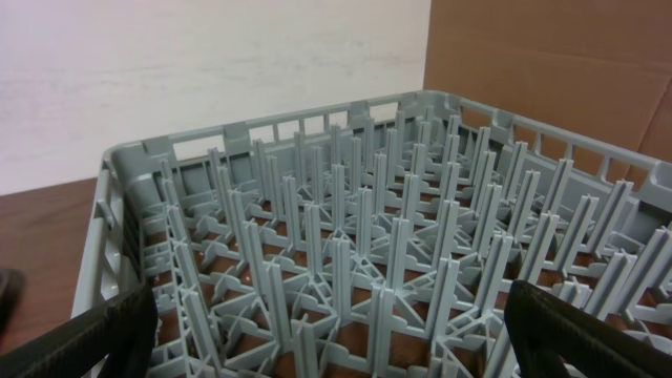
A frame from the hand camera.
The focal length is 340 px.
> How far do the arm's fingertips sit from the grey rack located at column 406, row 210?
27.1 cm
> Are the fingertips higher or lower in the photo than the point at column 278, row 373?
higher
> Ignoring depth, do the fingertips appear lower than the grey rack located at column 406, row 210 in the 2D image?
yes
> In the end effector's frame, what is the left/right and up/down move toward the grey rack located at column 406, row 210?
right by 7.5 cm / down by 9.7 cm
